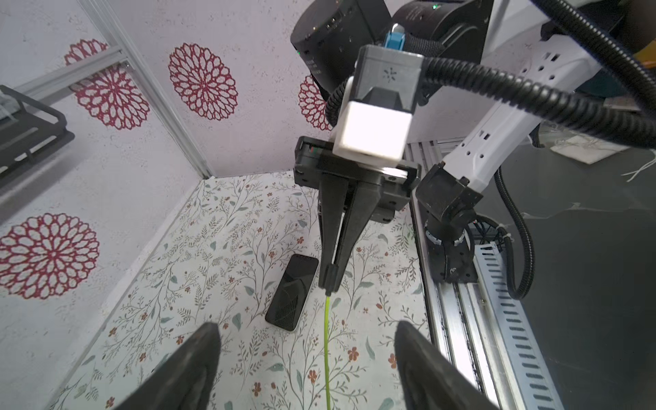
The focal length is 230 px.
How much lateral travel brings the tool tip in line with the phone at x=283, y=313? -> left by 2.2 inches
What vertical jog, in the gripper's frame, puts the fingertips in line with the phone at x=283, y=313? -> down by 11.4 inches
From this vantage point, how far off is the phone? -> 17.3 inches
